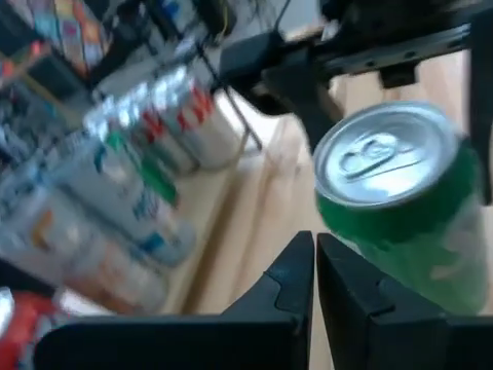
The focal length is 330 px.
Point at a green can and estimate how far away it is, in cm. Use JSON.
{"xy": [399, 195], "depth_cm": 10.9}
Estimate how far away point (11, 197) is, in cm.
25.9
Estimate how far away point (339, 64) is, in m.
0.183
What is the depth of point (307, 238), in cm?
9.8
